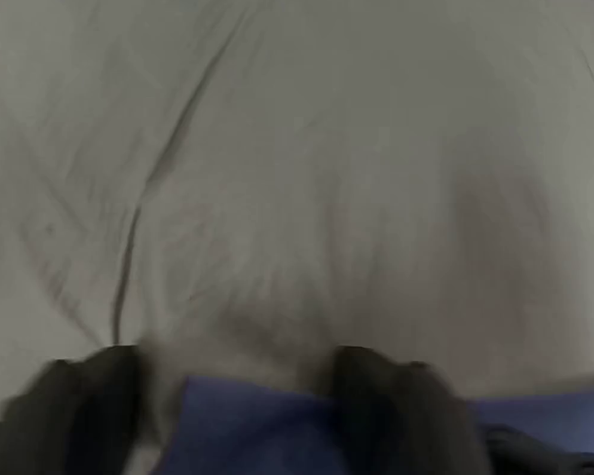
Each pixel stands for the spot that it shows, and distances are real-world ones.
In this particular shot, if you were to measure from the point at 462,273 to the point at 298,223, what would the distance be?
6.1 cm

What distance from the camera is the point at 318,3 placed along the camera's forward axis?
0.529ft

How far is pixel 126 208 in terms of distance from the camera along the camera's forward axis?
0.105 meters

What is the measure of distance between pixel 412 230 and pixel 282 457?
8.7cm

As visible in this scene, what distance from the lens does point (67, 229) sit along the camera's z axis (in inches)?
3.92

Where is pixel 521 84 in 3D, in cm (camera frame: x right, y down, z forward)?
(13.4, -8.2, 15.9)

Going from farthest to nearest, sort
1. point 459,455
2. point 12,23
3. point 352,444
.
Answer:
point 12,23
point 352,444
point 459,455

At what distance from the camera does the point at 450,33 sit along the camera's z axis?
6.55 inches

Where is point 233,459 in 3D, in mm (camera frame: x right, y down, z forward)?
(-17, 73, 95)

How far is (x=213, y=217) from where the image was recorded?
0.355 feet

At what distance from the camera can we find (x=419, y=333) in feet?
0.338

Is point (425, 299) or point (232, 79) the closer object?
point (425, 299)

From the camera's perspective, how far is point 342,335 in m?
0.100

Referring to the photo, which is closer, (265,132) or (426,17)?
(265,132)

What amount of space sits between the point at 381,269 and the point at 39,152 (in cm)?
13.9

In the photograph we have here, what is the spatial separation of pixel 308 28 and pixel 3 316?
0.185 meters

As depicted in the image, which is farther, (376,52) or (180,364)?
(376,52)

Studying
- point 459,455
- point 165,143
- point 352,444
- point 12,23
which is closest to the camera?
point 459,455

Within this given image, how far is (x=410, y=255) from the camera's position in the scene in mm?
112

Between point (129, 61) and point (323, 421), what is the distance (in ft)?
0.559

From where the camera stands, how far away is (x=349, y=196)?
11.7cm

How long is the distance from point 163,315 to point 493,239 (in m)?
0.119

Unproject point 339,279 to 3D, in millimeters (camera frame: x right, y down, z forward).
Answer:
(13, 13, 106)
